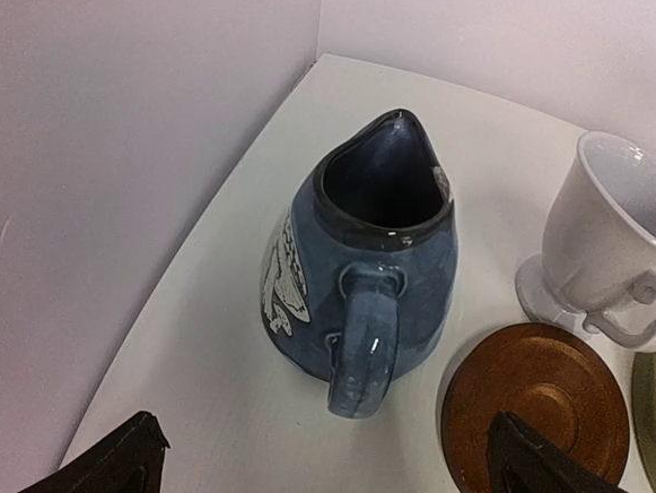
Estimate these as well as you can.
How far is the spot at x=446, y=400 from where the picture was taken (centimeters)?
16.1
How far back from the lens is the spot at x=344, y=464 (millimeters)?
146
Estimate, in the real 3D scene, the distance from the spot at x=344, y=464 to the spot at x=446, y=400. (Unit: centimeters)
5.4
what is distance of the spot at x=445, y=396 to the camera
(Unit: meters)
0.166
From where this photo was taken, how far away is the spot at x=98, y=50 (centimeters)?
11.2
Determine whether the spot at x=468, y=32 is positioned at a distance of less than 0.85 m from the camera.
Yes.
